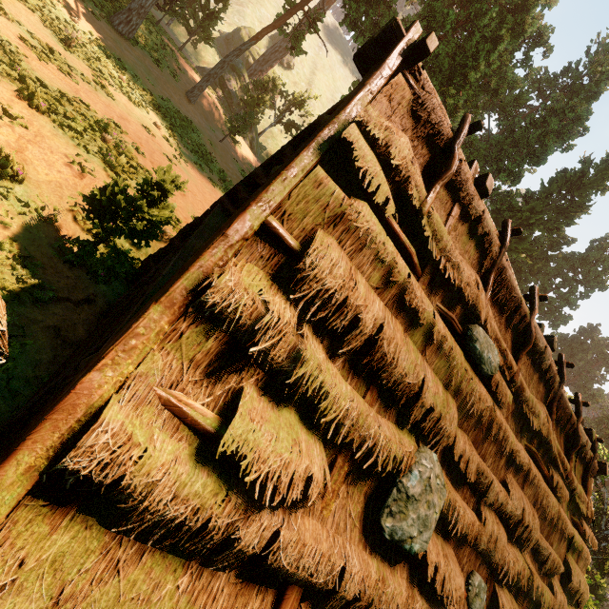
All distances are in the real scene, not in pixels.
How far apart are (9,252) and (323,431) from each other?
7.49 metres

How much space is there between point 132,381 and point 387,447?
2.46 metres

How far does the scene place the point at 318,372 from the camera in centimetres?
247

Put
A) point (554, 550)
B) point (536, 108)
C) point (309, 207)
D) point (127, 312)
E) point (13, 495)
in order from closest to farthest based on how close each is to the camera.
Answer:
point (13, 495) < point (309, 207) < point (127, 312) < point (554, 550) < point (536, 108)

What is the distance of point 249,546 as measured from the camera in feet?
6.60

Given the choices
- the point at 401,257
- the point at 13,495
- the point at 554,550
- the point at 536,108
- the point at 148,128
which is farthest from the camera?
the point at 536,108

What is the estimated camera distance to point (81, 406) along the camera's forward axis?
1597 mm

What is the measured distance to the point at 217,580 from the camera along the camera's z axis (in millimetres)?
2031

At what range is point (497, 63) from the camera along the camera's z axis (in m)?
24.7

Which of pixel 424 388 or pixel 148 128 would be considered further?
pixel 148 128

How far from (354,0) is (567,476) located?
2577cm

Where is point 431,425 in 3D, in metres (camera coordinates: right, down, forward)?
(1.49, 1.42, 3.57)

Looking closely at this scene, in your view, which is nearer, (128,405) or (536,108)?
(128,405)

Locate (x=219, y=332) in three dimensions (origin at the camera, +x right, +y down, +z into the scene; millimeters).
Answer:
(-599, 197, 2141)

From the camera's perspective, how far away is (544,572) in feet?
19.4

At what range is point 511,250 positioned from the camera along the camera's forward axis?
37.5 meters

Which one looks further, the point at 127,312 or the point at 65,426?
the point at 127,312

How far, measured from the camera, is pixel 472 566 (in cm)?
426

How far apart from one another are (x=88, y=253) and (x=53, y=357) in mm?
2369

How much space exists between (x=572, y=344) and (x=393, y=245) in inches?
2371

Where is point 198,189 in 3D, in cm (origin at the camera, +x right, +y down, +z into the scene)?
(-599, -648, 1720)

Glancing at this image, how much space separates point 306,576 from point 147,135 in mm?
17793

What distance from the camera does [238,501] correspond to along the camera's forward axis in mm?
1976
